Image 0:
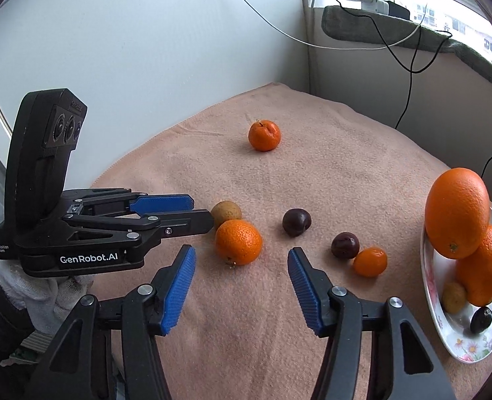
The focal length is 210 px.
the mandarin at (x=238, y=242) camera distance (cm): 14.6
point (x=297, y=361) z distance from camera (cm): 10.6
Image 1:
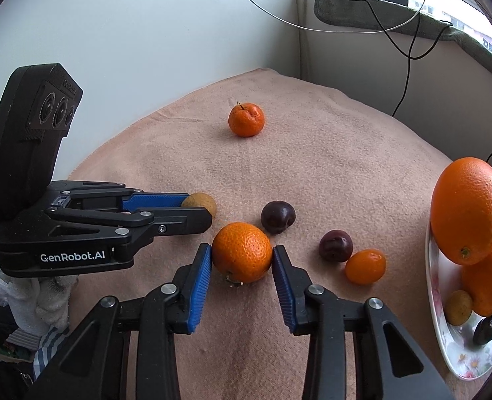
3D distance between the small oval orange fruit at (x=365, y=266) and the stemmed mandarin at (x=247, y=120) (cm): 18.1
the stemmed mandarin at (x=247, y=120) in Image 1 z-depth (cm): 21.2
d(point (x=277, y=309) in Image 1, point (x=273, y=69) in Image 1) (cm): 46.4
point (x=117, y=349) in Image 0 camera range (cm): 11.5
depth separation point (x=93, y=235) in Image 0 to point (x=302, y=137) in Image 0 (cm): 17.6
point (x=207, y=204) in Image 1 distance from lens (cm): 15.3
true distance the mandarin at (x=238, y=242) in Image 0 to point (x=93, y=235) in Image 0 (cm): 9.8
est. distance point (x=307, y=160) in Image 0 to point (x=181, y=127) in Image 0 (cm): 21.8
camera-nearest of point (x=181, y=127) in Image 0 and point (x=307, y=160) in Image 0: point (x=307, y=160) in Image 0
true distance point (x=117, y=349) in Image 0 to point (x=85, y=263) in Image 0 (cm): 10.8
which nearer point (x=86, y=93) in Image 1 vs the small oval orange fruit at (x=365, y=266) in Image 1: small oval orange fruit at (x=365, y=266) in Image 1
